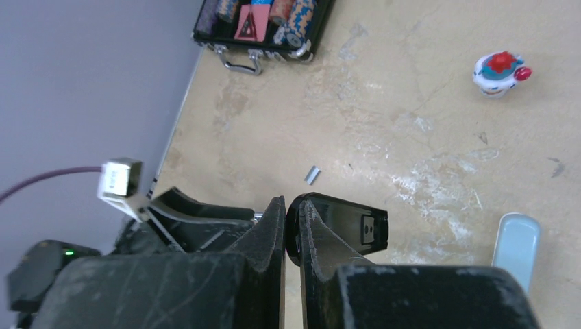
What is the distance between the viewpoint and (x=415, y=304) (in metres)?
0.030

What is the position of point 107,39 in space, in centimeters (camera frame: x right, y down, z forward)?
(-34.6, -23.7, 54.1)

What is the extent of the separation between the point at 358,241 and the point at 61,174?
0.611 meters

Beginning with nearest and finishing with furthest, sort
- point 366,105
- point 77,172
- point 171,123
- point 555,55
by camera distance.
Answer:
point 555,55 → point 366,105 → point 77,172 → point 171,123

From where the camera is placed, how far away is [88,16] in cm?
50.9

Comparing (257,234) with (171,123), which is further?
(171,123)

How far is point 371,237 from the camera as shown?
20.8 centimetres

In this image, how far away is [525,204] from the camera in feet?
0.975

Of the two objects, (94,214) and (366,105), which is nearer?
(366,105)

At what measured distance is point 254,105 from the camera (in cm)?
52.6

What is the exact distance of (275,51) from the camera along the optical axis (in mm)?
469

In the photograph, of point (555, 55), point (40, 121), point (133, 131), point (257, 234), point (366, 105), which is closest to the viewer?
point (257, 234)

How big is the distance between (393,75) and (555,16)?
170 mm

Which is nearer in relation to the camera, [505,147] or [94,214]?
[505,147]

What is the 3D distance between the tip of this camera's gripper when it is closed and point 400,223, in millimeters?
252

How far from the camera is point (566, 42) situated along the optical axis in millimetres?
300

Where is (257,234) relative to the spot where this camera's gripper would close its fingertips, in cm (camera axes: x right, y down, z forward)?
(-1.0, -0.5, -5.4)

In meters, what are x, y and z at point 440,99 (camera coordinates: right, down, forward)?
(0.174, -0.083, 0.358)

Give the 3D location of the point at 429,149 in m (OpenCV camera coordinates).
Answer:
(0.161, -0.023, 0.356)

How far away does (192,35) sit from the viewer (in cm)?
60.1

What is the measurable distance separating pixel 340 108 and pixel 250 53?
19.2 centimetres

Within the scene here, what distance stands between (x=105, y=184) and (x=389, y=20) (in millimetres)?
417

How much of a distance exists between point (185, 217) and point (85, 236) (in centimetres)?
46.0

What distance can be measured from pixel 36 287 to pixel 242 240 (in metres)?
0.303

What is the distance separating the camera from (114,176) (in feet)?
1.079

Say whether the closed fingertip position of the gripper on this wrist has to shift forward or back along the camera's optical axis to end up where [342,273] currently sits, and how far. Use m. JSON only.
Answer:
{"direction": "back", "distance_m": 0.115}

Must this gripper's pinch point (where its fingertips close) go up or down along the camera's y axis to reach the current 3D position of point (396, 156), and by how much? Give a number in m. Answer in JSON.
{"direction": "up", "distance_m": 0.041}
